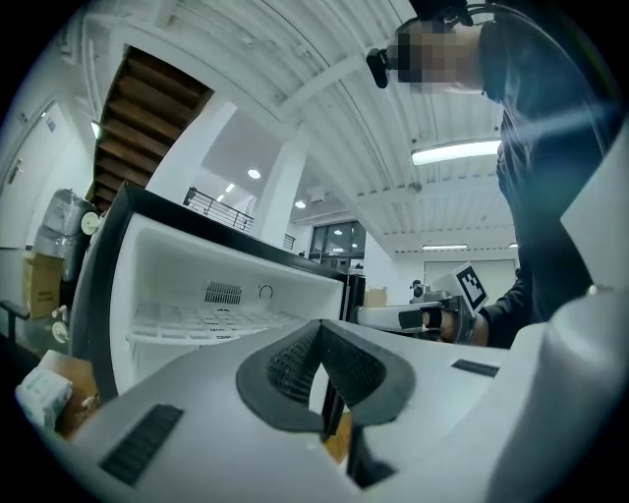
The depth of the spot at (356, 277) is 0.38 m.
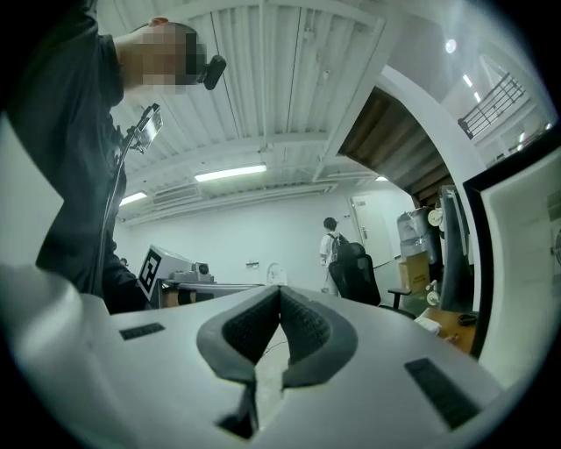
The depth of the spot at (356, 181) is 3.58 m.
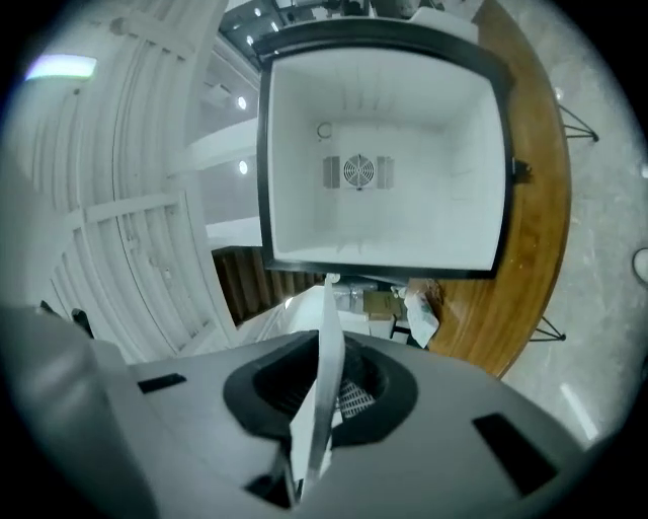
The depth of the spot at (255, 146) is 1.01 m.
